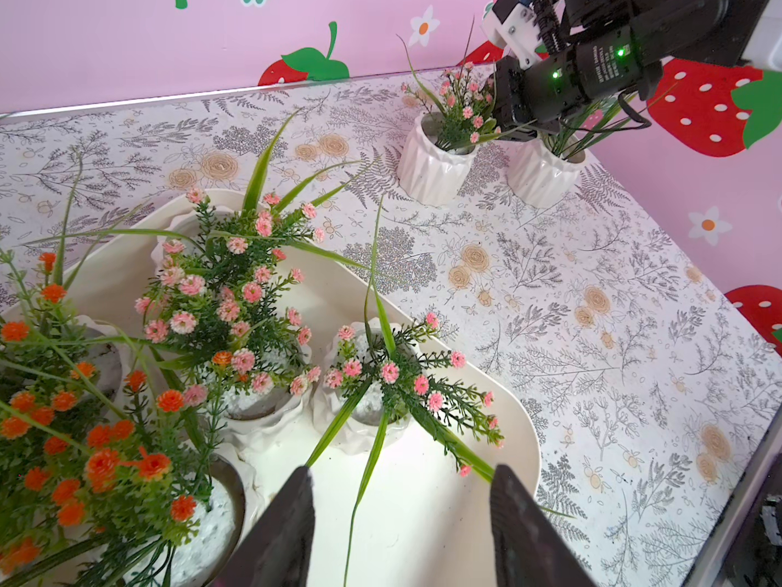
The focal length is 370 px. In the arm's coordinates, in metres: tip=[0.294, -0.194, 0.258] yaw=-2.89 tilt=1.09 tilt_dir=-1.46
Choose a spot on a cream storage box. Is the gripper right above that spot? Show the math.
Cream storage box: at (523, 441)
Spot straight below the gripper: (326, 519)
Offset right in the picture ≈ 0.146 m
Offset up in the picture ≈ 0.048 m
Picture right, in the arm's axes = (cos(yaw), sin(yaw)) = (cos(-2.89), sin(-2.89)) = (-0.969, -0.249)
Picture up, in the arm's axes = (-sin(yaw), cos(yaw)) = (0.249, -0.969)
Move = offset right * picture right + offset up * picture up = 0.146 * (-0.969, -0.249) + 0.048 * (0.249, -0.969) = (-0.130, -0.083) m
New position = tip + move = (0.294, -0.194) + (-0.130, -0.083) = (0.164, -0.277) m
Distance to move = sqrt((-0.130)^2 + (-0.083)^2) = 0.154 m
Lined up (within 0.02 m)? 0.154 >= 0.02, so no
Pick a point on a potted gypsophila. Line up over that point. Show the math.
Potted gypsophila: at (432, 171)
Spot straight below the gripper: (326, 519)
Offset right in the picture ≈ 0.082 m
Offset up in the picture ≈ 0.333 m
Picture right, in the arm's axes = (cos(yaw), sin(yaw)) = (cos(-2.89), sin(-2.89)) = (-0.969, -0.249)
Picture up, in the arm's axes = (-sin(yaw), cos(yaw)) = (0.249, -0.969)
Move = offset right * picture right + offset up * picture up = 0.082 * (-0.969, -0.249) + 0.333 * (0.249, -0.969) = (0.003, -0.343) m
New position = tip + move = (0.294, -0.194) + (0.003, -0.343) = (0.297, -0.537) m
Distance to move = sqrt(0.003^2 + (-0.343)^2) = 0.343 m
Lined up to begin with (within 0.02 m)? 0.343 >= 0.02, so no
